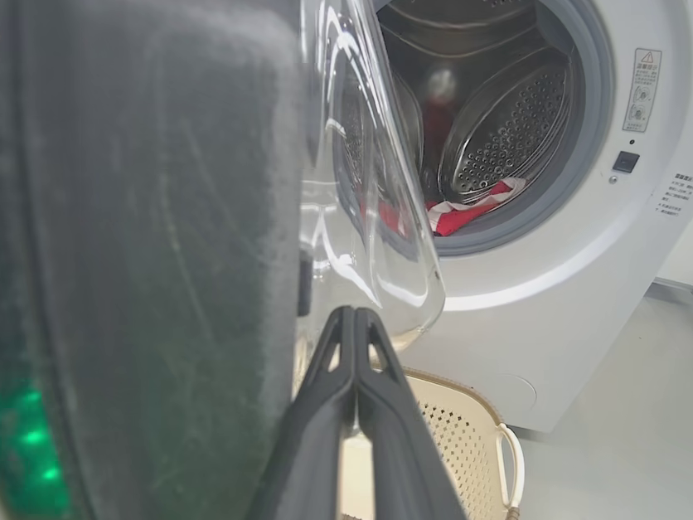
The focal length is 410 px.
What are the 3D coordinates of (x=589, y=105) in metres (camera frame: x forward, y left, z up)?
(0.372, -0.229, 0.145)

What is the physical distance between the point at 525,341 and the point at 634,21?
35.6 centimetres

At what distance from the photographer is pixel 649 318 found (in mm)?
969

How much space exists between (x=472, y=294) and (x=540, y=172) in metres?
0.163

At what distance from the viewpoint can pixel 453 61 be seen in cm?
56.9

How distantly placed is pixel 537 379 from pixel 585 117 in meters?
0.336

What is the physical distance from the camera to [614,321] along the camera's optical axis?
474 mm

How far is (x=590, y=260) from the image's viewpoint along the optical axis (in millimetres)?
438

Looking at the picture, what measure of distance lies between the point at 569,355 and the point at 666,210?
208mm

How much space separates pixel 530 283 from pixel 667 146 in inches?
7.56

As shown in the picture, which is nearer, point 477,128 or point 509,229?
point 509,229

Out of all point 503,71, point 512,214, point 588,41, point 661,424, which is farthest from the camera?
point 661,424

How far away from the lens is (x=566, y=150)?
405 mm

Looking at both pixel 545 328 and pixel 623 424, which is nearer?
pixel 545 328

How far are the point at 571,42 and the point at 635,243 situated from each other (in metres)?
0.217

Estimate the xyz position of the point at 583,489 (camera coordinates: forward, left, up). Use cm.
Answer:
(55.4, -32.6, -31.7)

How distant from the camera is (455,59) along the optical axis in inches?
22.27

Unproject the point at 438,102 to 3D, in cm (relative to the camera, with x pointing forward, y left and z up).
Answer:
(61.6, -14.3, 24.2)

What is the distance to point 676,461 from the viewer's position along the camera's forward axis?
624 mm

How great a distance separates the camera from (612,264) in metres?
0.436

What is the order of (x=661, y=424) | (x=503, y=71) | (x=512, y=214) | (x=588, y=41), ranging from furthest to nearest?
(x=661, y=424) > (x=503, y=71) > (x=512, y=214) > (x=588, y=41)

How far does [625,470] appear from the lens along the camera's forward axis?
23.40 inches

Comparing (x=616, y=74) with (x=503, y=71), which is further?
(x=503, y=71)
